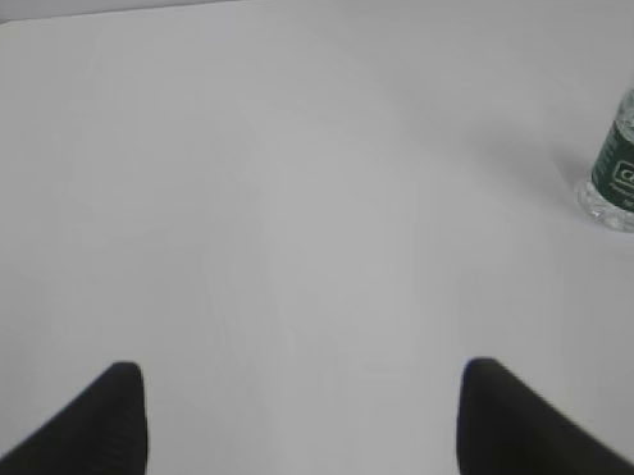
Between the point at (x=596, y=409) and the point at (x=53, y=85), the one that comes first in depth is the point at (x=596, y=409).
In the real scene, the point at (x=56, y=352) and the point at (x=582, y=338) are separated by 13.3 inches, point to point.
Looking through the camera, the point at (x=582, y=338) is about 16.2 inches away.
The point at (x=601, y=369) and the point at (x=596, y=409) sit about 1.1 inches from each other.
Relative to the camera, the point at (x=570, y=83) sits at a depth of 22.9 inches.
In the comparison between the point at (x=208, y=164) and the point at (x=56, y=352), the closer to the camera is the point at (x=56, y=352).
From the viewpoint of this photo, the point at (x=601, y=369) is 15.6 inches away.
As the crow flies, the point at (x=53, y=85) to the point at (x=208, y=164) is 8.3 inches.
